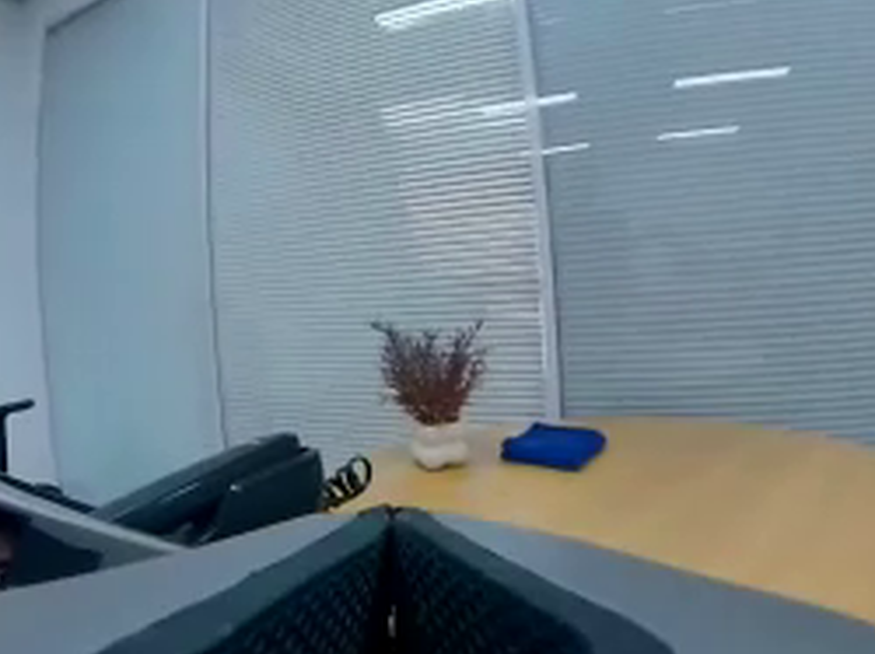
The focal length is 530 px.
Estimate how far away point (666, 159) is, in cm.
112.9
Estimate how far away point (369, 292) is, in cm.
143.3
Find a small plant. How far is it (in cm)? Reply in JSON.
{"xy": [435, 372], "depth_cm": 86.5}
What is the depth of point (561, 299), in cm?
123.0
